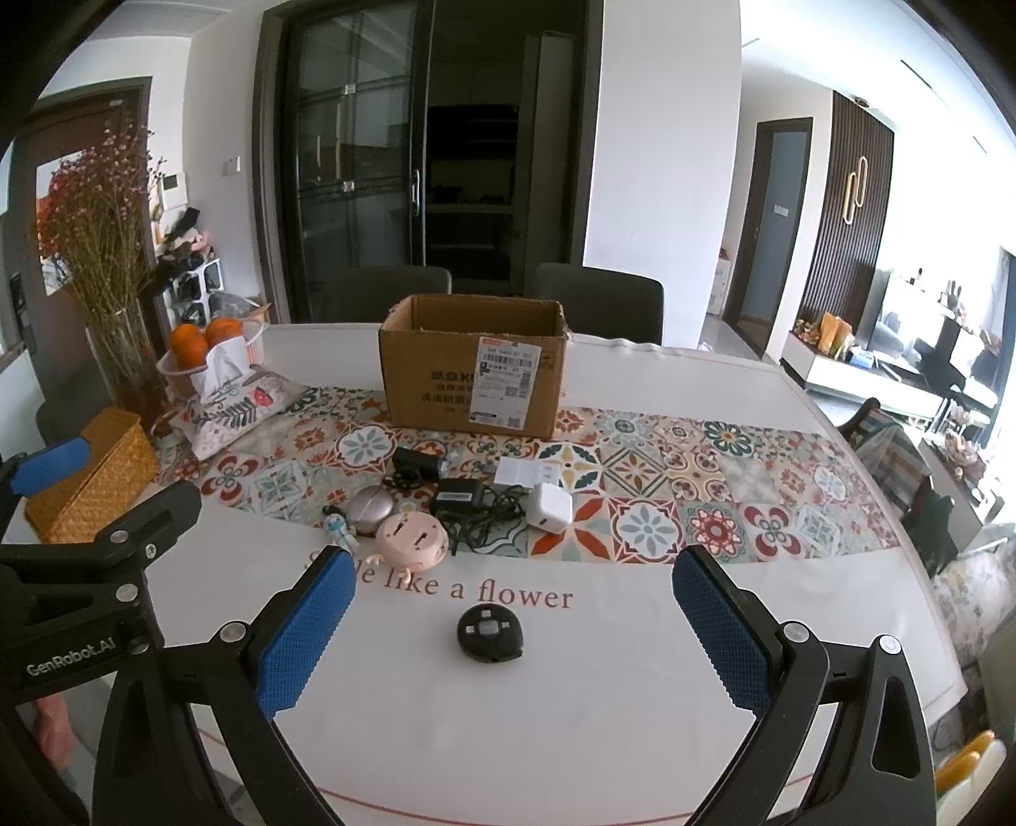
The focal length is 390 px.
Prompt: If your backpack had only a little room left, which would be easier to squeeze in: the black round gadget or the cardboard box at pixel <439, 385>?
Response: The black round gadget.

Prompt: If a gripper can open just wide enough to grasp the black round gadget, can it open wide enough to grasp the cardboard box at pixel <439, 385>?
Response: No.

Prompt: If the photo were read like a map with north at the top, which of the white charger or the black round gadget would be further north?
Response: The white charger.

